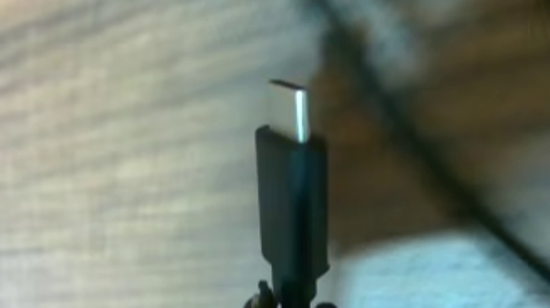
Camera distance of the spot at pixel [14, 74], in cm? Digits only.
12.0
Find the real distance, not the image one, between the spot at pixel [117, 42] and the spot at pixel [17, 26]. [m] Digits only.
0.024
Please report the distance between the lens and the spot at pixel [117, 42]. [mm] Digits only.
109
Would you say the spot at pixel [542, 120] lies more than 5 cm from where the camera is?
Yes.
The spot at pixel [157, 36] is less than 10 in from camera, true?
Yes.
